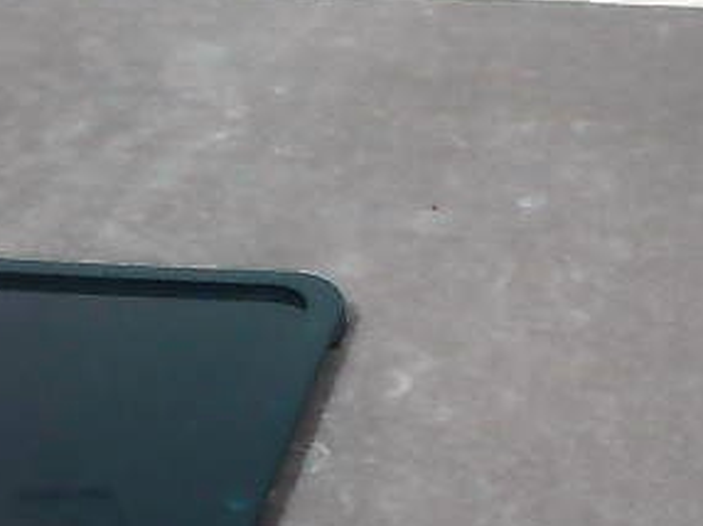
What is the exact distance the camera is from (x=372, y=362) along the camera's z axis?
1.199ft

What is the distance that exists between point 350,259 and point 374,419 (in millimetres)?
100

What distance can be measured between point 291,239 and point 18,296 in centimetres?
9.9

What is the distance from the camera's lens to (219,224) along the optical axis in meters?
0.456

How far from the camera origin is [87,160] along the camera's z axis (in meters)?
0.515

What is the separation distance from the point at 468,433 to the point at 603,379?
0.051m

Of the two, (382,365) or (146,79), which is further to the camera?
(146,79)

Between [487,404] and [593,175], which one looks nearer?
[487,404]

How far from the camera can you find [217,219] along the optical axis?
1.511ft

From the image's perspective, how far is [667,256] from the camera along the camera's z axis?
412 mm

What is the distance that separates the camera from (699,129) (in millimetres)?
513

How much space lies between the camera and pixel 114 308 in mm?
401

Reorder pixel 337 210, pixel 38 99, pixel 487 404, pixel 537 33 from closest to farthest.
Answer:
pixel 487 404, pixel 337 210, pixel 38 99, pixel 537 33

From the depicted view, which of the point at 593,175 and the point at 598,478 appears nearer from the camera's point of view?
the point at 598,478

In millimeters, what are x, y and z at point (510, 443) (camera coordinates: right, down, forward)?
(46, 53, 322)

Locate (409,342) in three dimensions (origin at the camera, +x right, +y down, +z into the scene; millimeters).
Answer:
(19, 27, 374)

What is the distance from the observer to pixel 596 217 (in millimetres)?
444

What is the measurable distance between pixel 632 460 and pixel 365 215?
18.0 centimetres

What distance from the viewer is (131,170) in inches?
19.87

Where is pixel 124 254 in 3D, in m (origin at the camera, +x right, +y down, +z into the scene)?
(-0.084, -0.002, 0.440)

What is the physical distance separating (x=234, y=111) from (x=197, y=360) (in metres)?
0.213

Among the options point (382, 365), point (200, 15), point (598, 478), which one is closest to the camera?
point (598, 478)

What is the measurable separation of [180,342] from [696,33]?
390mm
